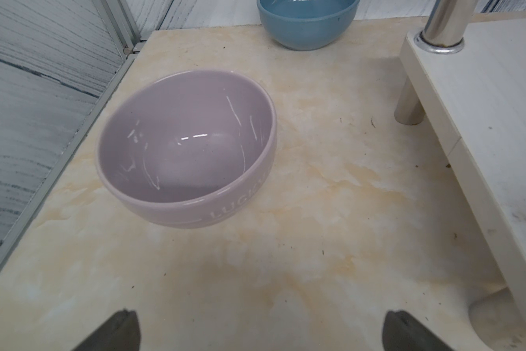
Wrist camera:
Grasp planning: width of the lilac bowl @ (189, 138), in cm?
11.0 cm, roughly.

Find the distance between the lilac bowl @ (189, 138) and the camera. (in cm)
Its depth is about 21.2 cm.

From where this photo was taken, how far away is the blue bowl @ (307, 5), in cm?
Around 34.5 cm.

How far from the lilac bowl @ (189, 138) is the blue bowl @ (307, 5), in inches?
I'd say 10.0 in.

